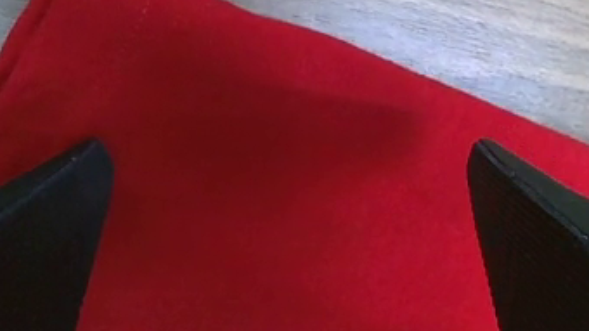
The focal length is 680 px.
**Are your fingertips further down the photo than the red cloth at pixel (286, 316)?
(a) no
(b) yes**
a

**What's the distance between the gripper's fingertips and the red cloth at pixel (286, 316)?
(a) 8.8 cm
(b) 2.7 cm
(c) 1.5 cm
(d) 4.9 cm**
d

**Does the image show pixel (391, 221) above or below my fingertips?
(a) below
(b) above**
a

